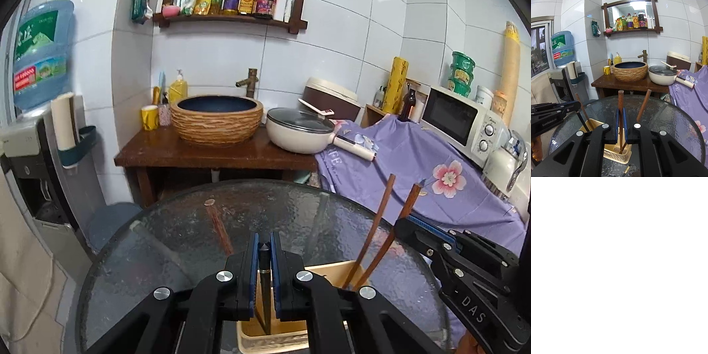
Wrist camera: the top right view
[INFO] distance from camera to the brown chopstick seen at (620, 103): 4.8in
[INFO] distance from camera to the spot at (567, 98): 36.5in
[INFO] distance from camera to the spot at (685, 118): 13.1in
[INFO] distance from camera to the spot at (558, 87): 34.2in
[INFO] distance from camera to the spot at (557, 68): 29.1in
